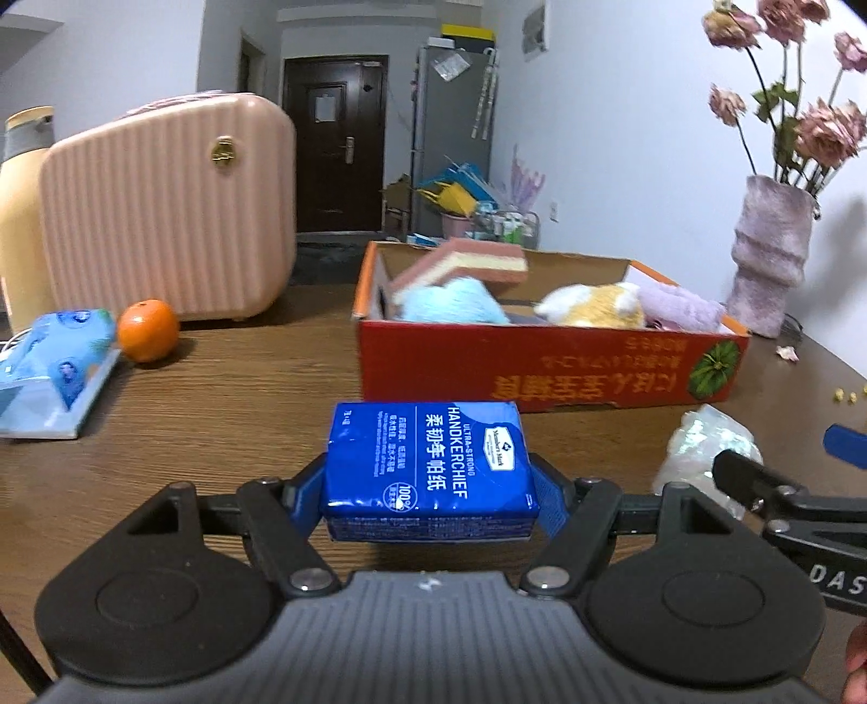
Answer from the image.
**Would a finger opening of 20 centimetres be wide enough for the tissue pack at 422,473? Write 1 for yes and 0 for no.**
1

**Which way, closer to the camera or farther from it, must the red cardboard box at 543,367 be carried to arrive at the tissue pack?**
closer

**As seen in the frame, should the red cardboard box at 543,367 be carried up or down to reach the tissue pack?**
down

